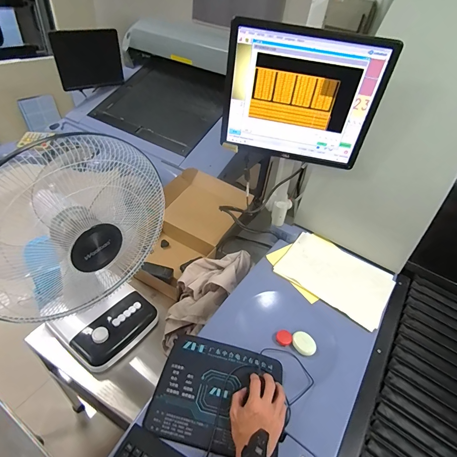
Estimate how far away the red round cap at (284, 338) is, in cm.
74.8
